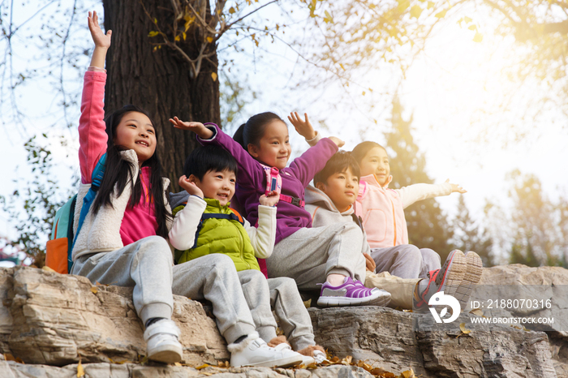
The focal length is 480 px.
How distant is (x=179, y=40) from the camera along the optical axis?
4.84 metres

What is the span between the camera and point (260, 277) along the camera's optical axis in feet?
9.20

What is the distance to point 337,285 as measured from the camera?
126 inches

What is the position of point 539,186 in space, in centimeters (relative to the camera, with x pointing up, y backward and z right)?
(18, -3120, 1660)

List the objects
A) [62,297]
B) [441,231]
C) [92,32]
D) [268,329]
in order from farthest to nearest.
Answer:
[441,231] > [92,32] > [268,329] > [62,297]

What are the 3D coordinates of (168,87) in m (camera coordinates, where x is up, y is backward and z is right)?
(1.00, -4.73, -1.14)

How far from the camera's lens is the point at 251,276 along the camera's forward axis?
2.80 meters

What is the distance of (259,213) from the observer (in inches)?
128

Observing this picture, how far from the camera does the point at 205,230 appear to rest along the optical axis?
299 cm

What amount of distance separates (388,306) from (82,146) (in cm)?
249

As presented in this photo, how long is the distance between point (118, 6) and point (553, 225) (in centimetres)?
3096

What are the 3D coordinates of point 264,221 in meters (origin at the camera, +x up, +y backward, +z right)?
(-0.22, -3.22, -0.13)

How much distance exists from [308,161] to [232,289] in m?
1.77

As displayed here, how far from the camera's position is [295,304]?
117 inches

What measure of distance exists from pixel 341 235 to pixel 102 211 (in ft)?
5.19

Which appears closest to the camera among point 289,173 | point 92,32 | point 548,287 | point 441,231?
point 92,32

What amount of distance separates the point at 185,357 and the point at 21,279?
873mm

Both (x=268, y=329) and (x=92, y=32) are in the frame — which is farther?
(x=92, y=32)

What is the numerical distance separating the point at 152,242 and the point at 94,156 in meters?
0.87

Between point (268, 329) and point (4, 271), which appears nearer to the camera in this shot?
point (4, 271)

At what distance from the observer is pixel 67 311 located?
7.12ft

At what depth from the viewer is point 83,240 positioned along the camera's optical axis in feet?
8.73

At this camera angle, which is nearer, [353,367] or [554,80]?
[353,367]
